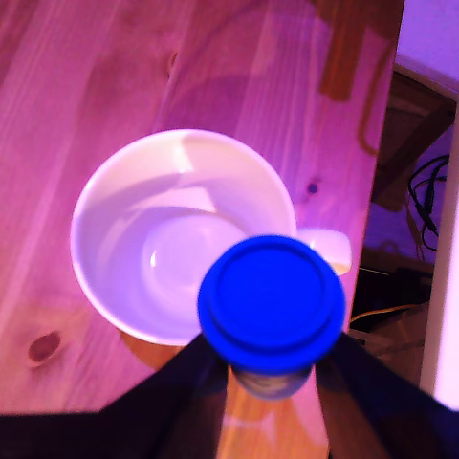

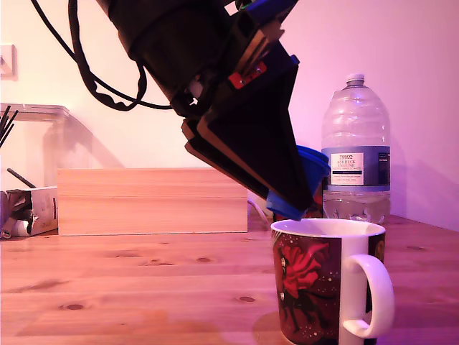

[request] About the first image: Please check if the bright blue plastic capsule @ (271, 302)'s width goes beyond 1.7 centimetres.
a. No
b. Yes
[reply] b
